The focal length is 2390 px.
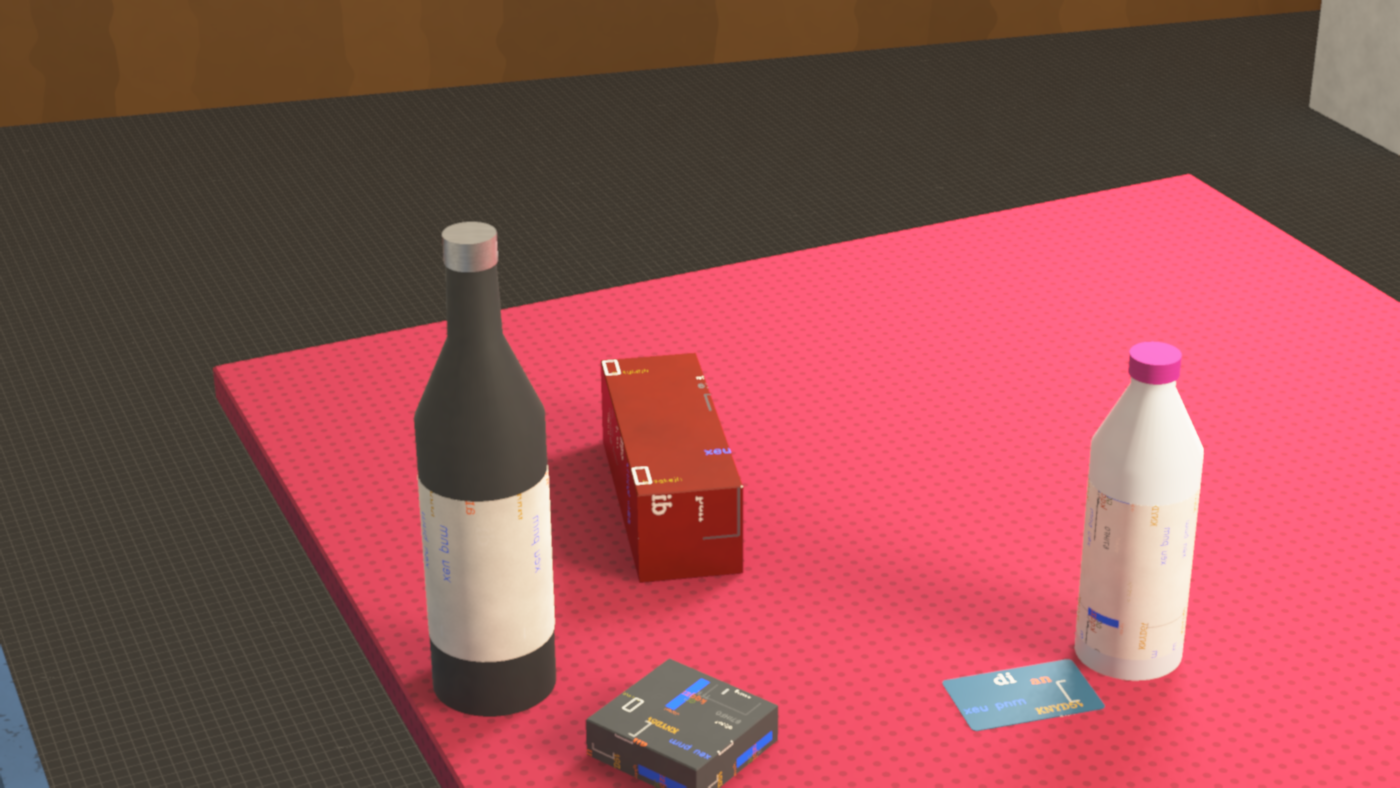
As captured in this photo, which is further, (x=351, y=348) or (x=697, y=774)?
(x=351, y=348)

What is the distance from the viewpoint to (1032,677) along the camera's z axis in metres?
1.468

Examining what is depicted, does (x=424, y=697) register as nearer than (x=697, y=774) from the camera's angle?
No

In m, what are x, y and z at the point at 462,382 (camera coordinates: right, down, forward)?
(-0.134, -0.006, 1.348)

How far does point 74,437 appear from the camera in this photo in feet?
11.753

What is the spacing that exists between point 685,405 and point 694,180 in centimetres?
282.0

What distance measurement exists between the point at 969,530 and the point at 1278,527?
210 millimetres

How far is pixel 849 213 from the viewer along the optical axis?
4295mm

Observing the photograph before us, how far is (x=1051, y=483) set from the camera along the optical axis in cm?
167.8

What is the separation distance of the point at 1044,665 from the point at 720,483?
238 mm

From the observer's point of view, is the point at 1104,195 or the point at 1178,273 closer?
the point at 1178,273

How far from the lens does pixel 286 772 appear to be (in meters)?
2.852

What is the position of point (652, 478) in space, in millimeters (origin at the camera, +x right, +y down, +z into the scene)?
(-31, 55, 1554)

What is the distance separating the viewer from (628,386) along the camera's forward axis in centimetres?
166.7

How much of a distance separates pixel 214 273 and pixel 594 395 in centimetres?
241.9

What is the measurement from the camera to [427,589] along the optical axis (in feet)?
4.670

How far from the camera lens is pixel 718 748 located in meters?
1.364
